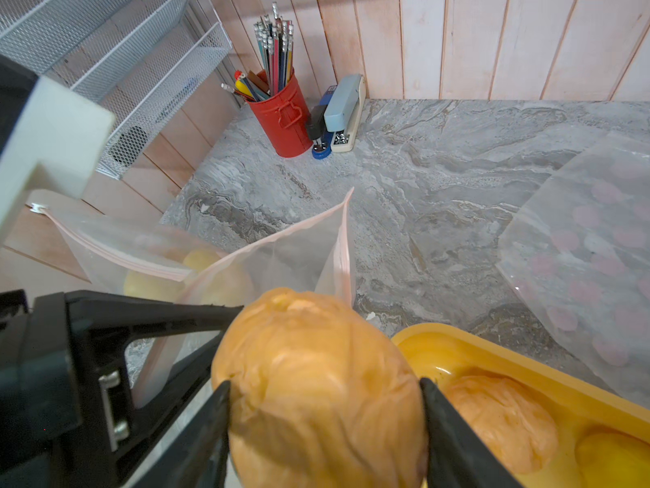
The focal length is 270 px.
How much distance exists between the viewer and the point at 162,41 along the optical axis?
1.706 ft

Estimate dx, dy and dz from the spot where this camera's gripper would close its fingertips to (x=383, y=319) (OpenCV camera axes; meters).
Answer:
(0.070, 0.035, 0.236)

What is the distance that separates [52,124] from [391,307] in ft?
1.04

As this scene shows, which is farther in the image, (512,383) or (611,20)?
(611,20)

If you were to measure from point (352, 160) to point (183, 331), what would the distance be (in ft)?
1.34

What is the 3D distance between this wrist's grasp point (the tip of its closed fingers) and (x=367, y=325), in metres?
0.03

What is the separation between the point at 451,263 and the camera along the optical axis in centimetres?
33.5

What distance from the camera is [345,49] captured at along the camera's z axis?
0.50 metres

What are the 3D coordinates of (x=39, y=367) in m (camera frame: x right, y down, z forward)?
(-0.080, 0.032, 0.077)

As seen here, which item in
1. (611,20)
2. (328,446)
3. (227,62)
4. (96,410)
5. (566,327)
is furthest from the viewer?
(227,62)

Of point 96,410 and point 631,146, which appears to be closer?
point 96,410

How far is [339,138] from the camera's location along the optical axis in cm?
48.2

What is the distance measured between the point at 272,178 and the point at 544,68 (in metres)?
0.45

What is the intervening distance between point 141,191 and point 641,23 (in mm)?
814

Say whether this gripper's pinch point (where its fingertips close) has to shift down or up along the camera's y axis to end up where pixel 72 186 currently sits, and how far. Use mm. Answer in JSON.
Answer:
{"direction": "up", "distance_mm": 68}

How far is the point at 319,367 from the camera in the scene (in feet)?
0.26

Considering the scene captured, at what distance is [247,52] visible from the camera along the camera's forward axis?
0.60m

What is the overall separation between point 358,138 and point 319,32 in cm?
19.5

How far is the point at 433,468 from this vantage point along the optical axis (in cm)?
8.2

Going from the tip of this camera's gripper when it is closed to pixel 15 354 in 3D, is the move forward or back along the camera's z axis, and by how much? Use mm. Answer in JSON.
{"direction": "back", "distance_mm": 18}

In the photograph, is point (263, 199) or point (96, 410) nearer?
point (96, 410)

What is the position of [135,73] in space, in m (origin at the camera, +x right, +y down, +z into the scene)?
(-0.347, -0.292, 0.499)

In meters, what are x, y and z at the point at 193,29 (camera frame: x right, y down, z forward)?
(-0.265, -0.405, 0.548)

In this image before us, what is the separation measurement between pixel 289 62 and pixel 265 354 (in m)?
0.45

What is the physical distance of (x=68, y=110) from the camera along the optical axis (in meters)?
0.09

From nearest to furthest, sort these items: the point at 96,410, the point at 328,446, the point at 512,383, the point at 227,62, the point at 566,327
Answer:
the point at 328,446
the point at 96,410
the point at 512,383
the point at 566,327
the point at 227,62

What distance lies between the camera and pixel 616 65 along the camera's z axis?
13.41 inches
